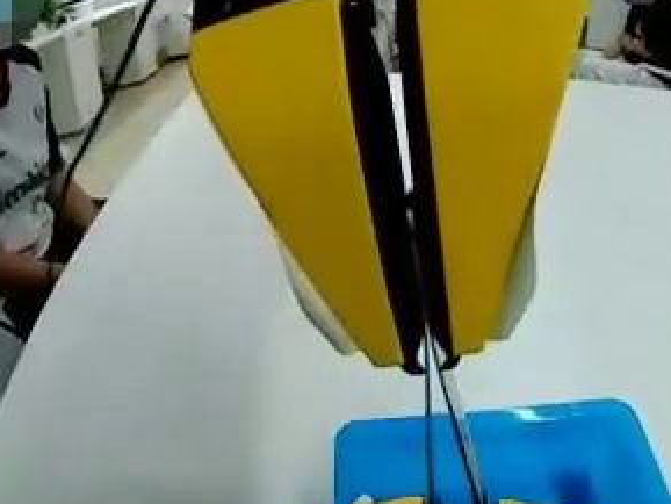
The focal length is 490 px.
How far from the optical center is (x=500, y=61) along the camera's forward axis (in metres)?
0.05

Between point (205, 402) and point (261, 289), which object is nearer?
point (205, 402)

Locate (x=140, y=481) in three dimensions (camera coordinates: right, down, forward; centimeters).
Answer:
(-10.7, 11.2, 21.9)

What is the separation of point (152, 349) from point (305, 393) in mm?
110

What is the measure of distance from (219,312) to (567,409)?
0.23 meters

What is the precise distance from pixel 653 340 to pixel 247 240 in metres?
0.30

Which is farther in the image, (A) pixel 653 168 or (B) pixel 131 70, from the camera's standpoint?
(B) pixel 131 70

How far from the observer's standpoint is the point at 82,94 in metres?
3.03

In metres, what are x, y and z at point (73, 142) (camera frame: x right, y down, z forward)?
(-1.843, -0.743, 2.980)

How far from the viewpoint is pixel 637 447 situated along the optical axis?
0.501 feet

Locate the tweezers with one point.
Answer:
(465,447)

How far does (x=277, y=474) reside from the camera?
22.0cm

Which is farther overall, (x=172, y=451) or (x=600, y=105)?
(x=600, y=105)

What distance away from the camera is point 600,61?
1834 millimetres

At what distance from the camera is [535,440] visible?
0.18 meters

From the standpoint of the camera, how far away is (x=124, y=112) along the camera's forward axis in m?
3.30

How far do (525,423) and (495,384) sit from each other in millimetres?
79

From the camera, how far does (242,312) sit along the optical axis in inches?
12.54
